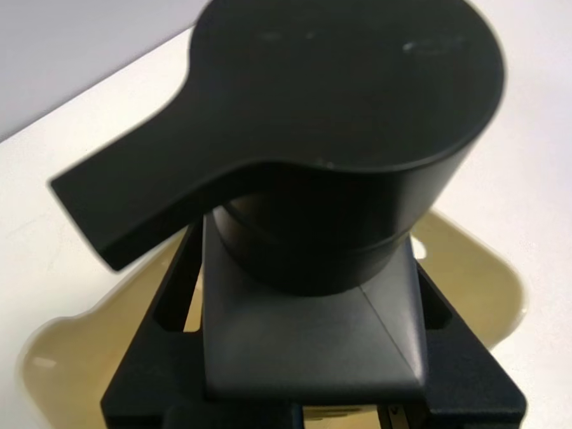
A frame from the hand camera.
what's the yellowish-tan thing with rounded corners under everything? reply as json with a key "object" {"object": "a flat tan piece with rounded corners, maybe a tray or board"}
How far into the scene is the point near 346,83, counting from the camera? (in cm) 5.3
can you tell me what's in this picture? a smooth black object with a rounded top and a flat arm sticking out to the left fills the view, with dark gripper parts below it and a yellowish-tan flat thing with rounded corners on a white surface behind.
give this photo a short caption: black knob-shaped object close to the camera
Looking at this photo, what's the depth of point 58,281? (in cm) 23.5
